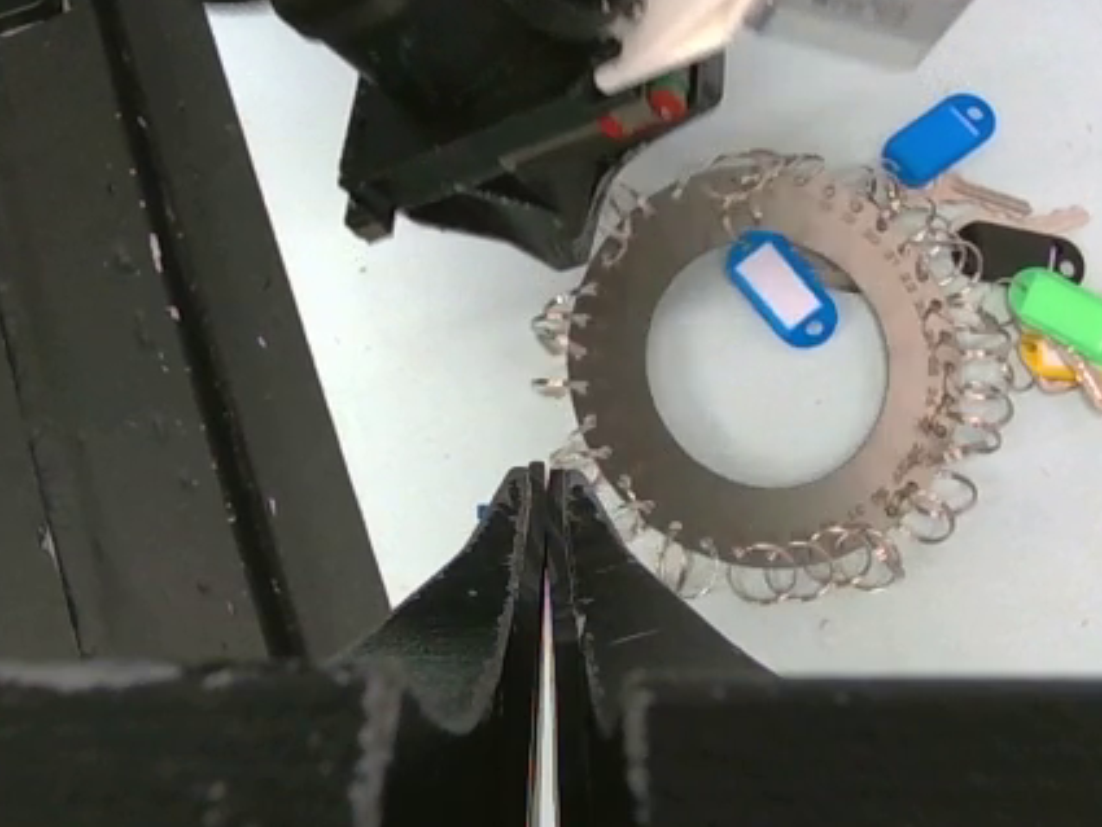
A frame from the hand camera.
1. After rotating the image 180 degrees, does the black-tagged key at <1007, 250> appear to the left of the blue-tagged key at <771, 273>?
yes
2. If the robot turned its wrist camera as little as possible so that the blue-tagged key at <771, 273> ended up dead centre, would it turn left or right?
right
